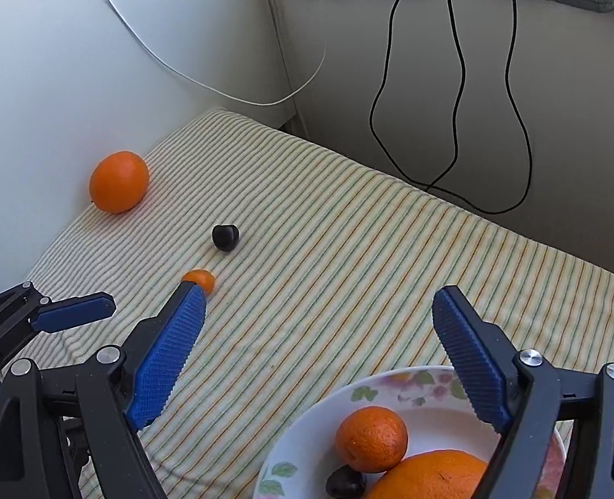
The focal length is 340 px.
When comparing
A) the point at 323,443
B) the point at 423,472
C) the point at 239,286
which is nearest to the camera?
the point at 423,472

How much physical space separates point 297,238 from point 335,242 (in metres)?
0.032

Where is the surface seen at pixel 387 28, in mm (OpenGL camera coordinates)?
(92, 248, -313)

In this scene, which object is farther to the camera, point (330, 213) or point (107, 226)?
point (107, 226)

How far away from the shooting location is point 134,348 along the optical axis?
0.077 metres

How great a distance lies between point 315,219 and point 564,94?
0.934 feet

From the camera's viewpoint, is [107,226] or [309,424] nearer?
[309,424]

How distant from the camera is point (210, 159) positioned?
36.6cm

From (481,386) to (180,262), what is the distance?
0.891 ft

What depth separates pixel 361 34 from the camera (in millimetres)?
343

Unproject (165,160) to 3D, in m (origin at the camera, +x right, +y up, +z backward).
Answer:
(-0.178, 0.106, -0.383)

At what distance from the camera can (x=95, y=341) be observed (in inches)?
10.14

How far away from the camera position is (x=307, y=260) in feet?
0.883

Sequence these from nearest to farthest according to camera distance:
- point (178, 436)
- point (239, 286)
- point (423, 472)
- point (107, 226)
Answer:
1. point (423, 472)
2. point (178, 436)
3. point (239, 286)
4. point (107, 226)

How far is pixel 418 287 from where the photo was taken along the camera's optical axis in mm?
237

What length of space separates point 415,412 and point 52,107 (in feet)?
1.452

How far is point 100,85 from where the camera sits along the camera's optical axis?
308 millimetres

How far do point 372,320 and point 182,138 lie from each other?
33.1 centimetres

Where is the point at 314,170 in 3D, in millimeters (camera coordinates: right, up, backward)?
(7, 77, -321)

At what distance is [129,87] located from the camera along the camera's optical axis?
1.113 feet

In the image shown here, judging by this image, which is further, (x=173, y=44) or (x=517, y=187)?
(x=517, y=187)

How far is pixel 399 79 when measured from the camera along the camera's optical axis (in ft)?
1.168

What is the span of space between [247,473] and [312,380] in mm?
81
